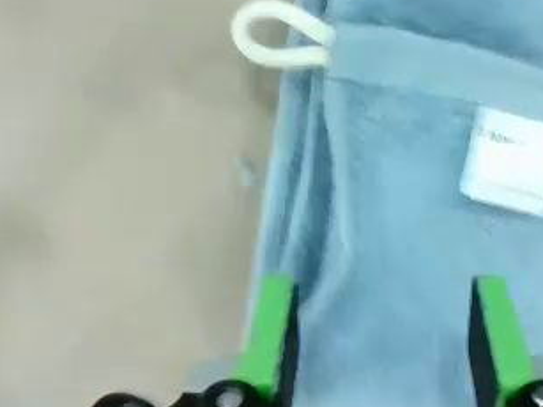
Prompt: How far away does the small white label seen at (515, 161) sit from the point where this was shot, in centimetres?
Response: 20.4 centimetres

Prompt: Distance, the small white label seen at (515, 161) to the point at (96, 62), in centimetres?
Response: 15.7 centimetres

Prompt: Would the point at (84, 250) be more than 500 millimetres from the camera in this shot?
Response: no

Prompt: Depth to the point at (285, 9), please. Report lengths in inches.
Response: 8.3 inches

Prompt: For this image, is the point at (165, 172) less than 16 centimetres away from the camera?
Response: no

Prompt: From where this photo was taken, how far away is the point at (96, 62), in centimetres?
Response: 23.4 centimetres

